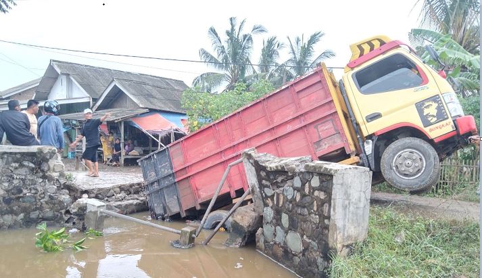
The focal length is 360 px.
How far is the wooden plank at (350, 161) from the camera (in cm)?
633.6
